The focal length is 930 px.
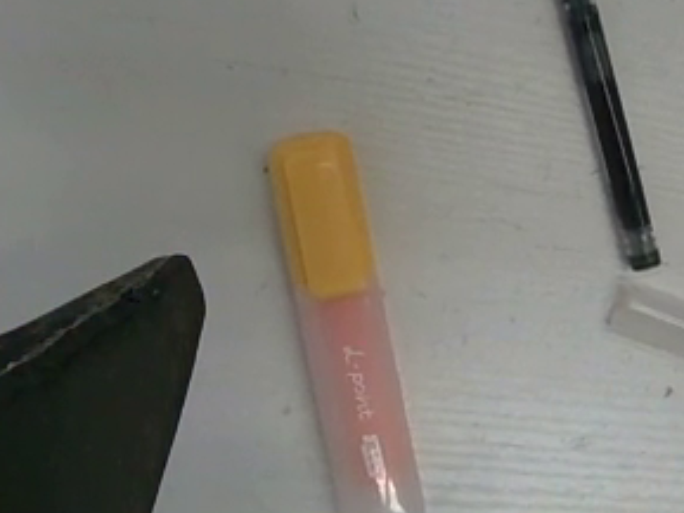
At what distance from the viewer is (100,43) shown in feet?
0.883

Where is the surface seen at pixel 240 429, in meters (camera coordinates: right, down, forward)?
(-0.028, 0.049, 0.278)

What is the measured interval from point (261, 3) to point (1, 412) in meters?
0.191

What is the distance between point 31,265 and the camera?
273 mm

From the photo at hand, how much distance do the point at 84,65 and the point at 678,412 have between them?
20.3cm

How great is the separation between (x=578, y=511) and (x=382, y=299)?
0.293ft

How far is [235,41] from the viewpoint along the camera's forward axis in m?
0.269

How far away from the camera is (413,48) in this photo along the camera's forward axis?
27.0cm

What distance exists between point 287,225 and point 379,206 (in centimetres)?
2.9

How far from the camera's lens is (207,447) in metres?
0.278

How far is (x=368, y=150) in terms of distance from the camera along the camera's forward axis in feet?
0.893

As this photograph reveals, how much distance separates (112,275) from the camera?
0.899 feet

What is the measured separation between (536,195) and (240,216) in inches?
3.41

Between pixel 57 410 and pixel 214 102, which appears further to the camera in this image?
pixel 214 102

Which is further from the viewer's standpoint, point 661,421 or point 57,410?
point 661,421

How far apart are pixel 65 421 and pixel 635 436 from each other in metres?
0.209

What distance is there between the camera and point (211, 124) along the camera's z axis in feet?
0.890

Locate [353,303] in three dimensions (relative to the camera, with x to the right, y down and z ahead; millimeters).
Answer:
(4, 13, 261)

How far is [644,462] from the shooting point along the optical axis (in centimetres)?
28.0

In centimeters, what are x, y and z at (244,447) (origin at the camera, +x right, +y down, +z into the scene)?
(-2.7, 5.4, 27.8)

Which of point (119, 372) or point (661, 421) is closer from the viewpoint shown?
point (119, 372)
